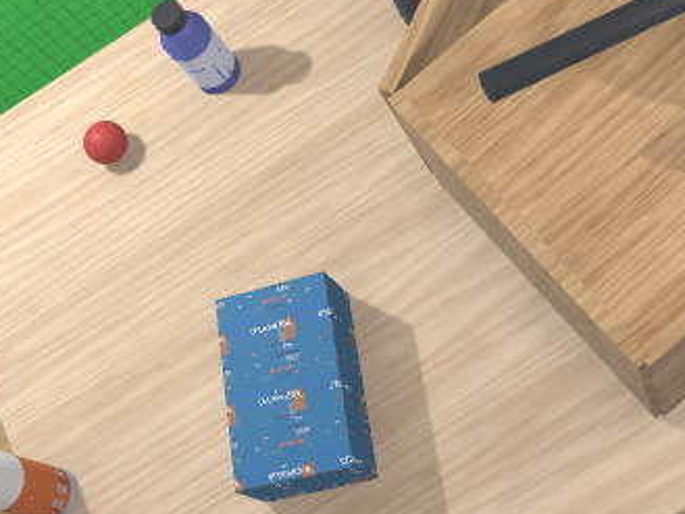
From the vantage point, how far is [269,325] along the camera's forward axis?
89.0cm

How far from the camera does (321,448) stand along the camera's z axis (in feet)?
2.766

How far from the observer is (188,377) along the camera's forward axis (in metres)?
0.972

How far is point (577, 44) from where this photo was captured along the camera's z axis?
70.3 cm

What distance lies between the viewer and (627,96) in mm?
748

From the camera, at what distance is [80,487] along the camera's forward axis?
0.971m

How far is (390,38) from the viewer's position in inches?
40.12

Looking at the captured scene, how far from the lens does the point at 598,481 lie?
835 millimetres
